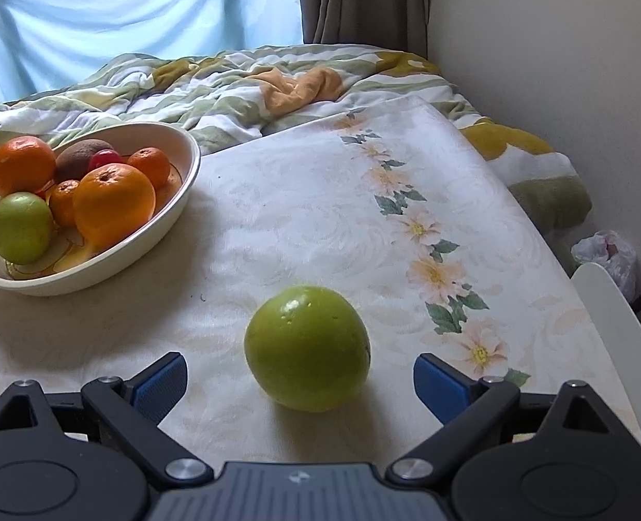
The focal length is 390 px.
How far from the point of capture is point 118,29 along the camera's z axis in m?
1.096

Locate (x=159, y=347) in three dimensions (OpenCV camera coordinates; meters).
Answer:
(-0.084, 0.045, 0.186)

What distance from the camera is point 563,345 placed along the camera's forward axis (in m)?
0.174

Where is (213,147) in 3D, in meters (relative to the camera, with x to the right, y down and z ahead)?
(-0.162, -0.175, 0.561)

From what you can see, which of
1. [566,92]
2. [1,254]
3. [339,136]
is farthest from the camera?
[566,92]

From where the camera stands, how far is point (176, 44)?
3.957 ft

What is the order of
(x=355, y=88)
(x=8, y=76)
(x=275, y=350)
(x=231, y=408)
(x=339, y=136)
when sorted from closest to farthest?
(x=275, y=350) < (x=231, y=408) < (x=339, y=136) < (x=355, y=88) < (x=8, y=76)

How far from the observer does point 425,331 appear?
0.631ft

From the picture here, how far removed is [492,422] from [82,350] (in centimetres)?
20.3

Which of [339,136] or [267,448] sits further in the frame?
[339,136]

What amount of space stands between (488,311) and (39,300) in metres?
0.278

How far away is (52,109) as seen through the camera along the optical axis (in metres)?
0.716

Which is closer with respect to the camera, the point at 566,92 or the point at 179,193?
the point at 179,193

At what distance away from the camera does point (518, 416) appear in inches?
3.16

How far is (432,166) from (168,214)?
7.90 inches

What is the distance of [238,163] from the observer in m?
0.302

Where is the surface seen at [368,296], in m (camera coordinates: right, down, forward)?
(0.026, 0.020, 0.209)

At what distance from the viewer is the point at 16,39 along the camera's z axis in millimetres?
954

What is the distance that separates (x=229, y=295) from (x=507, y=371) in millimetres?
154

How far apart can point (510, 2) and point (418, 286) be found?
88.2 centimetres

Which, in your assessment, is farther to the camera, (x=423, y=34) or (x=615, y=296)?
(x=423, y=34)

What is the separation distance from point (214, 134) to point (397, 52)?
71.2 cm

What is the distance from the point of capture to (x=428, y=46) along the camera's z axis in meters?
1.144
